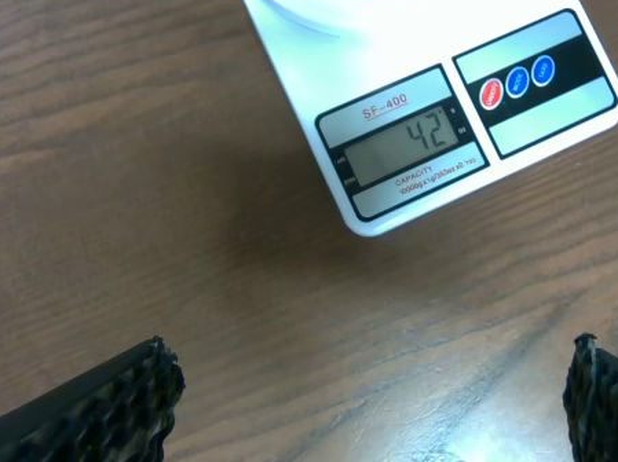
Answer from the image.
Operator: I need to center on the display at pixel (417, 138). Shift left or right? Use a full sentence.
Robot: In the photo, the display at pixel (417, 138) is found to the right of the gripper.
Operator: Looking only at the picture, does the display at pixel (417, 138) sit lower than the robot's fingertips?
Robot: Nope.
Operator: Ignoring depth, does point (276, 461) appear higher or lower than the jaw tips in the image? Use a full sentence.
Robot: Point (276, 461) is lower in the image.
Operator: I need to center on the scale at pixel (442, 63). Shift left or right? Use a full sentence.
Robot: In the photo, the scale at pixel (442, 63) is found to the right of the gripper.
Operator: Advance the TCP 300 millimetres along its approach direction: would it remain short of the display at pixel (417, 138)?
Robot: Nope.
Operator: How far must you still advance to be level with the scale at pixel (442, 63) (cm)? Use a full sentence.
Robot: Along the tool axis, the scale at pixel (442, 63) sits beyond the tool tip by 15.5 centimetres.
